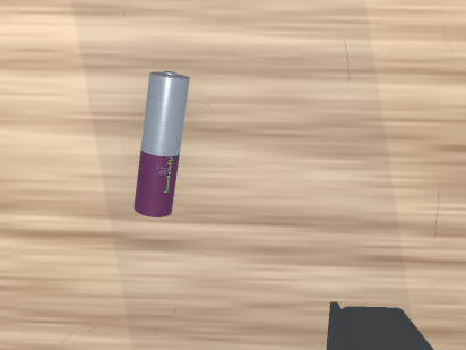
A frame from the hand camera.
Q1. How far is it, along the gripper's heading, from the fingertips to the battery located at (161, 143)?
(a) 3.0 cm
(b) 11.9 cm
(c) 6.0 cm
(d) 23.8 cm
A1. b

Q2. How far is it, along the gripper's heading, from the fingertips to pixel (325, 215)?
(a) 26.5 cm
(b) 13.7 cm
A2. b

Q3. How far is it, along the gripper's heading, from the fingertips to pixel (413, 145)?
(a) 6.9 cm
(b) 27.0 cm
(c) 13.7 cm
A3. c

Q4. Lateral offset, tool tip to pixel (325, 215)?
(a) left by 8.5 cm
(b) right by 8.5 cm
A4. b

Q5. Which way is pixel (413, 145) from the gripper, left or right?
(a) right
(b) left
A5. a

